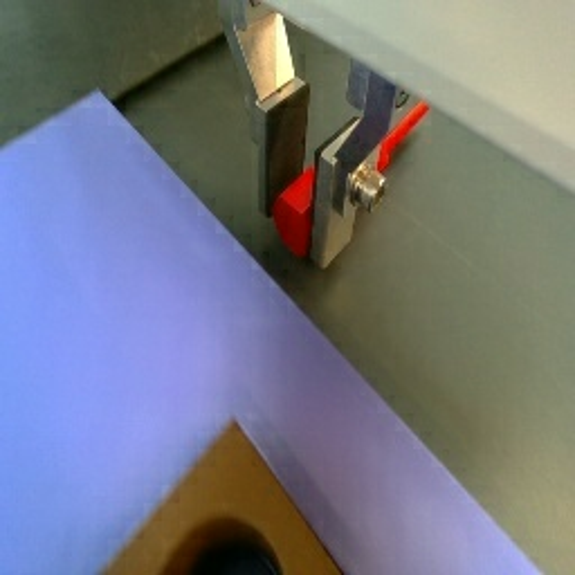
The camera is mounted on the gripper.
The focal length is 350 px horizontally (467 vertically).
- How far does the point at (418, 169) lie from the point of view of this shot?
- Approximately 18 cm.
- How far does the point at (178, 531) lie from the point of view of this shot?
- Approximately 5 cm.
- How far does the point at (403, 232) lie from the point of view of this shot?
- Approximately 16 cm.
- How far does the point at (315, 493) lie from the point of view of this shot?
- Approximately 6 cm.
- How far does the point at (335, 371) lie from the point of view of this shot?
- Approximately 7 cm.
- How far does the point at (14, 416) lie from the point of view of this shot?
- Approximately 7 cm.
